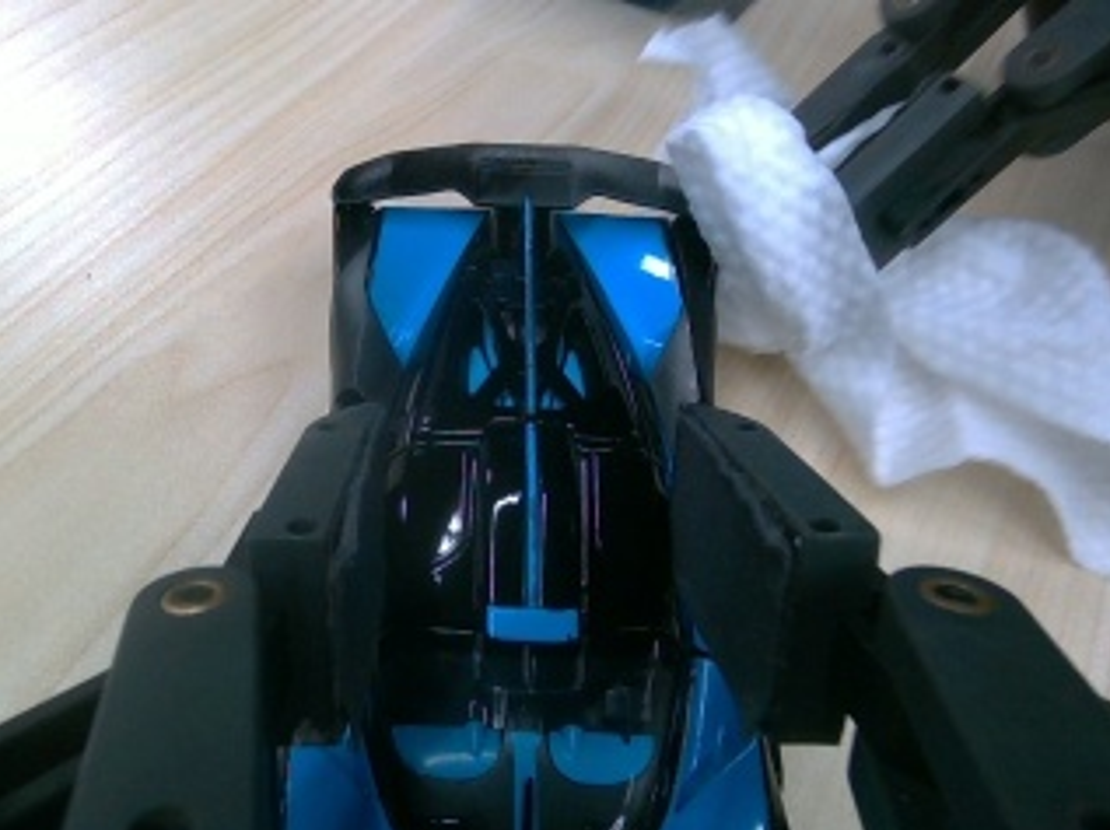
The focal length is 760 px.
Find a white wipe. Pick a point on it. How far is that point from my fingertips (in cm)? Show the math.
Where the fingertips would meet: pixel (524, 471), depth ≈ 11.4 cm
White wipe: pixel (968, 351), depth ≈ 13.9 cm
Ahead = object depth - fingertip depth = 13.9 - 11.4 = 2.5 cm
Right of the fingertips ≈ 8.4 cm
Down from the fingertips ≈ -2.0 cm
Distance = sqrt(ahead^2 + right^2 + down^2) = sqrt(2.5^2 + 8.4^2 + (-2.0)^2) = 9.0 cm
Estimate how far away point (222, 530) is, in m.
0.136
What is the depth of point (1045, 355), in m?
0.136
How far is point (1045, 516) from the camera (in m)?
0.142
